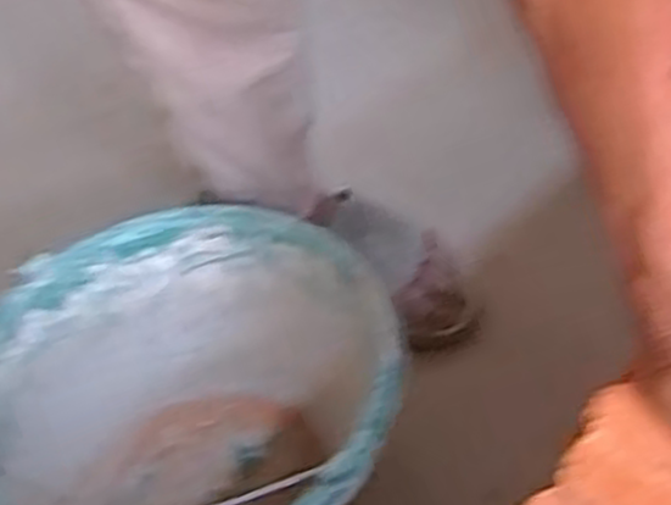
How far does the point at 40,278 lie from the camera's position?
2.138 ft

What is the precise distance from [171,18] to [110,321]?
0.234m

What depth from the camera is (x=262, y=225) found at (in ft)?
2.244

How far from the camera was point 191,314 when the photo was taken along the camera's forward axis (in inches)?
28.16

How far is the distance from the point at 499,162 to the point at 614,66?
4.600 ft

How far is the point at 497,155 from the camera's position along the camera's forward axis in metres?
1.668

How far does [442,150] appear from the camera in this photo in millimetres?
1767

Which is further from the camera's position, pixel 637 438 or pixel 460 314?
pixel 460 314

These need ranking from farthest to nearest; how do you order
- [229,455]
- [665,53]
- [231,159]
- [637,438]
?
[229,455] > [231,159] > [637,438] > [665,53]

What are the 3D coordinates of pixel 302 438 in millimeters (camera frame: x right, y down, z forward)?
(-25, 143, 733)

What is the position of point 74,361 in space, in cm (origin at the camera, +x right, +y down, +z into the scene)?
(-18.8, 7.9, 70.5)

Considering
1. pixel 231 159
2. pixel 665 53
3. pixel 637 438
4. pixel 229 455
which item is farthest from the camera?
pixel 229 455

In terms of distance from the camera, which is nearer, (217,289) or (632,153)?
(632,153)

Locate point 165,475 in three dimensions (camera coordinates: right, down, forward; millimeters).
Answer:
(-133, 173, 751)

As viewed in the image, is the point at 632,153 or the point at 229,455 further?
the point at 229,455

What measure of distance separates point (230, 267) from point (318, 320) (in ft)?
0.242

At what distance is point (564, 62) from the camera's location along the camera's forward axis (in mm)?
295

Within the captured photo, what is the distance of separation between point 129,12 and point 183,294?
0.213m

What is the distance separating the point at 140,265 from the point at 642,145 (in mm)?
454

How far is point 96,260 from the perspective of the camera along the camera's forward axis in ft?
2.201

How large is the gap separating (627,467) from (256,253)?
39.5 cm

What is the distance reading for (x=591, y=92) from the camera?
29.5cm

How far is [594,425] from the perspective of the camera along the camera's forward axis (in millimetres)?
348
